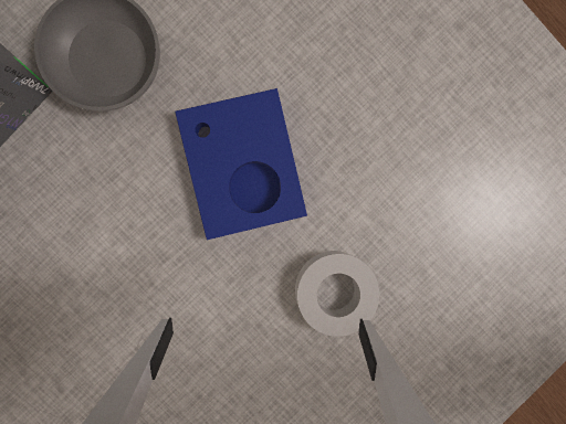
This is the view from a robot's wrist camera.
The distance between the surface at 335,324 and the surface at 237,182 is 13 centimetres.
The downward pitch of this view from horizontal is 87 degrees.
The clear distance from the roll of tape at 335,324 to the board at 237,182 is 3 centimetres.
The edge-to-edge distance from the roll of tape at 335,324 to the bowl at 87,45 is 17 centimetres.
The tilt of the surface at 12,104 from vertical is 0 degrees.
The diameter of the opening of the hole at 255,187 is 4 centimetres.
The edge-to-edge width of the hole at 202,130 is 1 centimetre.
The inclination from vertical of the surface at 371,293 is 90 degrees.
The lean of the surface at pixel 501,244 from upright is 90 degrees.
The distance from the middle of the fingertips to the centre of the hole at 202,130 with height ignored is 11 centimetres.
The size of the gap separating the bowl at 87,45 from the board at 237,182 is 2 centimetres.
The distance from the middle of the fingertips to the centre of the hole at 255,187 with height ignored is 6 centimetres.
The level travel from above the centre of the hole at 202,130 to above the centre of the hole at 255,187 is 6 centimetres.
